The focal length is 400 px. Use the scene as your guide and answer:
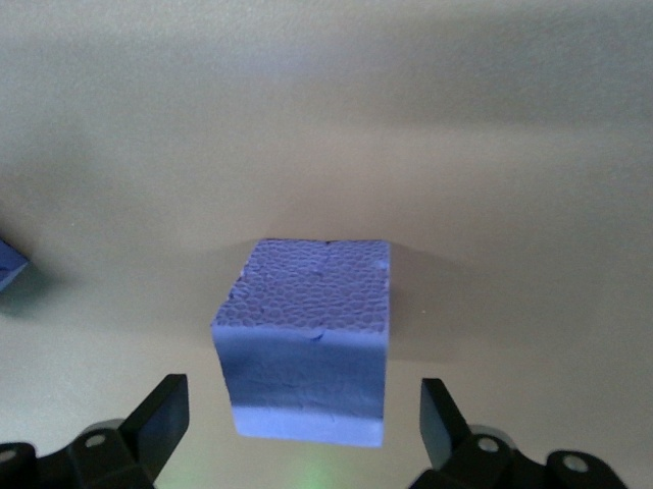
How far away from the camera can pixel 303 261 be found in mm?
162

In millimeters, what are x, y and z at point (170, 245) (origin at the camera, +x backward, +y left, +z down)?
(-188, 76, -2)

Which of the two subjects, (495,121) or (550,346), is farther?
(550,346)

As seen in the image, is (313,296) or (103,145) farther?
(103,145)

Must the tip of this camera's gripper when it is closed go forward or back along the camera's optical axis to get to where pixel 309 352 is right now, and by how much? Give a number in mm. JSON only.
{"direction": "back", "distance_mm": 33}

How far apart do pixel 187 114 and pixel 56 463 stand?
0.121 m

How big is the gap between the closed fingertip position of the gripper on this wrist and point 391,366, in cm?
6.3

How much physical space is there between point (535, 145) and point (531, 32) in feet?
0.123

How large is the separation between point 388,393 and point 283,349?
0.370ft

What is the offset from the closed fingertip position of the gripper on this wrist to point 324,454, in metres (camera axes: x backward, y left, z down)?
(-0.097, -0.007, 0.075)

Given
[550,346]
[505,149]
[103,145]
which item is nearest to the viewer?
[505,149]

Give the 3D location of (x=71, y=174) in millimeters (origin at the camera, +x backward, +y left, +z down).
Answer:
(-175, 115, -33)

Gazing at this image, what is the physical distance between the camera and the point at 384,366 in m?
0.130

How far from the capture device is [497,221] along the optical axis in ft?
0.523

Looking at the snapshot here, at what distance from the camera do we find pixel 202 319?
0.211m

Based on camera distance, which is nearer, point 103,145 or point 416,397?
point 103,145

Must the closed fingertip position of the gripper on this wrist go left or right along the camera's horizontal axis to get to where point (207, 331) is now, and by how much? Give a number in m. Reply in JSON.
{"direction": "left", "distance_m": 0.056}

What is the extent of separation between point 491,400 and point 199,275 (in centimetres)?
16.9

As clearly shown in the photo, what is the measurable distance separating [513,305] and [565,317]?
0.081 feet

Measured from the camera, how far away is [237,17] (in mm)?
134

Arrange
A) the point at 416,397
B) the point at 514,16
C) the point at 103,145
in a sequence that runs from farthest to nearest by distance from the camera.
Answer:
the point at 416,397, the point at 103,145, the point at 514,16

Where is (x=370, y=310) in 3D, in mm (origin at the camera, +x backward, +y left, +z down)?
(-133, -14, 21)

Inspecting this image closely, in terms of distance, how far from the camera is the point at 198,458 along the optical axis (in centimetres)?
28.6

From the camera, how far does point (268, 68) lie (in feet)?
0.464

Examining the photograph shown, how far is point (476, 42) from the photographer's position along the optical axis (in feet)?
0.421

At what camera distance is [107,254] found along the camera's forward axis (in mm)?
197

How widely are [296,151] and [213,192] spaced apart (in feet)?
0.137
